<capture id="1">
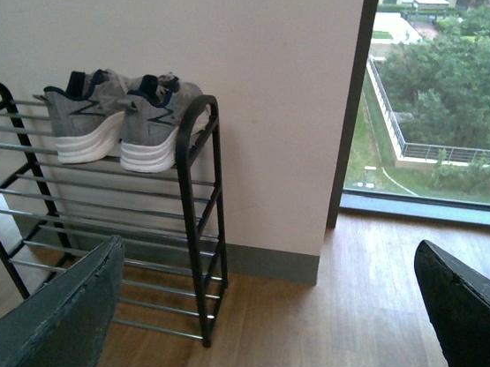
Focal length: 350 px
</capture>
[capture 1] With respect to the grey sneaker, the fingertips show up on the right side of the frame.
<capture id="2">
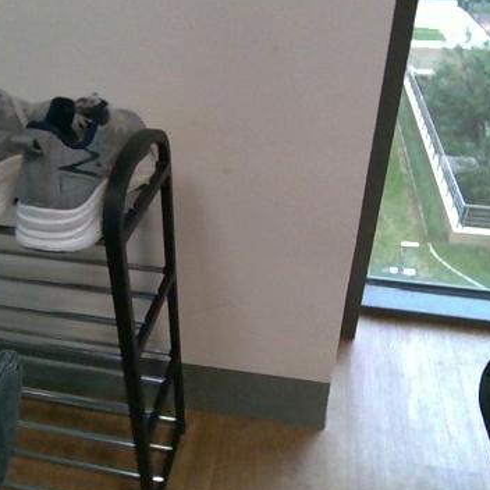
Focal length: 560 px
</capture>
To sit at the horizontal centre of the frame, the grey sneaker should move right.
